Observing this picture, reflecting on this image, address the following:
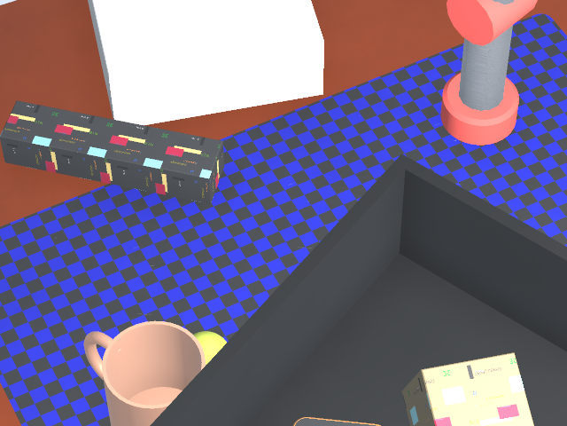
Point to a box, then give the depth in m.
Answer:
[112, 152], 1.590 m

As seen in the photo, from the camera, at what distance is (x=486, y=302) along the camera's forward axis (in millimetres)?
1525

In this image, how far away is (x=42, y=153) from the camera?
1.61 meters

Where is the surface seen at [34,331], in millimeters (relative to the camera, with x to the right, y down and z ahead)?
(-214, 101, 1518)

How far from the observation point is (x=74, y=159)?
1601 mm

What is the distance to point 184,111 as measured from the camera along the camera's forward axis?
65.22 inches

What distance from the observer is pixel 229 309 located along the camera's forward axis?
5.022ft

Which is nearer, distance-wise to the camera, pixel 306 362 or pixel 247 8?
pixel 306 362

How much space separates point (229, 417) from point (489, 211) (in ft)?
0.88

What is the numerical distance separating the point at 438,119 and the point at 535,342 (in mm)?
261

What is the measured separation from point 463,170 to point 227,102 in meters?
0.23

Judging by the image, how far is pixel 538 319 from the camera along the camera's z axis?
4.898 ft

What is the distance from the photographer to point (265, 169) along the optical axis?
5.335 ft

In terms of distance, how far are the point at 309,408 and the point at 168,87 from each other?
13.55 inches

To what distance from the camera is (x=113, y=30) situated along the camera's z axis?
64.23 inches

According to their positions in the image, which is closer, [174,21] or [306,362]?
[306,362]

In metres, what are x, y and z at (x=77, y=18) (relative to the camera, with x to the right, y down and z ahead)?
(-0.203, -0.192, 1.746)
